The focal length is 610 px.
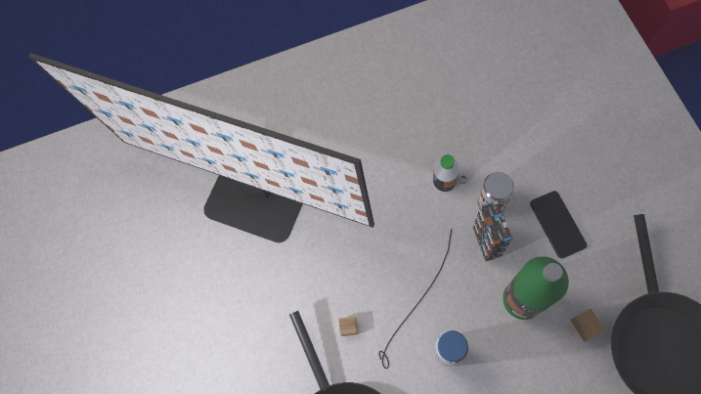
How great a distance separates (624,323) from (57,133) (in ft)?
4.676

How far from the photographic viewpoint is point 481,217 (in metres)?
1.268

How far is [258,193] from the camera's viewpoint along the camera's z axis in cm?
144.6

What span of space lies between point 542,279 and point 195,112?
0.660m

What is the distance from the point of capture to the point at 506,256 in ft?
4.520

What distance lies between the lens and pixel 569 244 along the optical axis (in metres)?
1.364

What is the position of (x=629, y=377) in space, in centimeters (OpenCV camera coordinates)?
(57.9, 37.6, 126.9)

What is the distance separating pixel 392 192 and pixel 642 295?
0.586 metres

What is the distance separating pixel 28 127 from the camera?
2415 millimetres

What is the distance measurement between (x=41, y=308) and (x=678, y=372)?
1.403 m

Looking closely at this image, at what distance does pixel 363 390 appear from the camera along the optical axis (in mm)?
1290

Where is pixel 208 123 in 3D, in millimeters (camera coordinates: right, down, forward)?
(-239, -124, 1045)

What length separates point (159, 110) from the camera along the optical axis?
3.550 feet

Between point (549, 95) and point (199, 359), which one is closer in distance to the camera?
point (199, 359)

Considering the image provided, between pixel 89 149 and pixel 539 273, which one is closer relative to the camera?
pixel 539 273

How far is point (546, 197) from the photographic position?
4.604 feet
